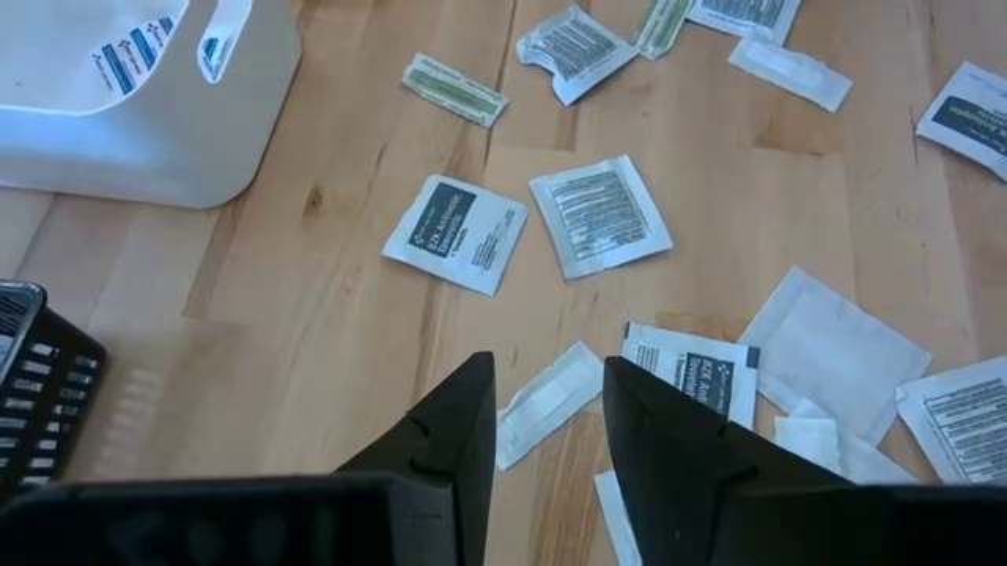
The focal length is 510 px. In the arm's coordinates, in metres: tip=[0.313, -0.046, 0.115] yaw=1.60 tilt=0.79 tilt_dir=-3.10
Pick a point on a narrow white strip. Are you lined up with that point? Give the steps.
Narrow white strip: at (545, 403)
Where the gripper would land if it went straight down: (539, 448)
Offset right in the image ≈ 0.004 m
Offset up in the image ≈ 0.018 m
Image right, in the arm's axes = (cos(yaw), sin(yaw)) = (cos(1.60), sin(1.60)) = (-0.029, 1.000)
Image up, in the arm's axes = (-sin(yaw), cos(yaw)) = (-1.000, -0.029)
Move = offset right * image right + offset up * image up = 0.004 * (-0.029, 1.000) + 0.018 * (-1.000, -0.029) = (-0.018, 0.003) m
Target = tip + move = (0.313, -0.046) + (-0.018, 0.003) = (0.295, -0.043) m
Length of the move = sqrt((-0.018)^2 + 0.003^2) = 0.018 m
Lined up (within 0.02 m)? 0.018 < 0.02, so yes
